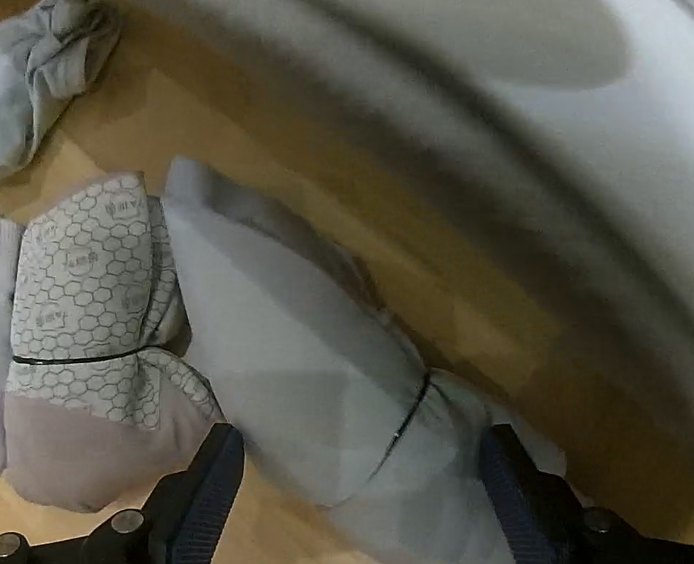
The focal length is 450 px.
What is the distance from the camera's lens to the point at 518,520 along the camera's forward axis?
0.079m

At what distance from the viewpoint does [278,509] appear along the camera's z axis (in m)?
0.144

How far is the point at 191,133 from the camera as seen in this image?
0.179 m

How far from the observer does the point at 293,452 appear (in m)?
0.115

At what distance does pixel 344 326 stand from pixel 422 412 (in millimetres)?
30

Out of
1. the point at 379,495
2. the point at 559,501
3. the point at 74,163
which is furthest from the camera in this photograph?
the point at 74,163

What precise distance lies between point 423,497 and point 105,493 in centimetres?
10.1

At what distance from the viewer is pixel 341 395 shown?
0.113 m

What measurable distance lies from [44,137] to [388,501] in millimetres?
209

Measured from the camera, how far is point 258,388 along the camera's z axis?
0.117 m

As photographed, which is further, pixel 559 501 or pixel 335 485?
pixel 335 485

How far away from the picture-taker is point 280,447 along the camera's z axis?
0.116 m

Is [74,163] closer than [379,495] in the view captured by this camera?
No

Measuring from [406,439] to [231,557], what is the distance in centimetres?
8.9

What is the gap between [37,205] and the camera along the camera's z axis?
0.538 feet

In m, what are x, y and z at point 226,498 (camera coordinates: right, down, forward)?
(-0.030, 0.051, 0.097)

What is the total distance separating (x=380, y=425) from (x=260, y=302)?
44 millimetres

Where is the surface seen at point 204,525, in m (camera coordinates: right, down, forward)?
(-0.030, 0.050, 0.081)

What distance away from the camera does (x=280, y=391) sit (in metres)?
0.116

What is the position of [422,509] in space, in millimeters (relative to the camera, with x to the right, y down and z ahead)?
(20, 60, 109)

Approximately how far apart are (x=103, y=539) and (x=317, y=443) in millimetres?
62

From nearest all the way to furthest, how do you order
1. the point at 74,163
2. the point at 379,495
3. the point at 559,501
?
1. the point at 559,501
2. the point at 379,495
3. the point at 74,163
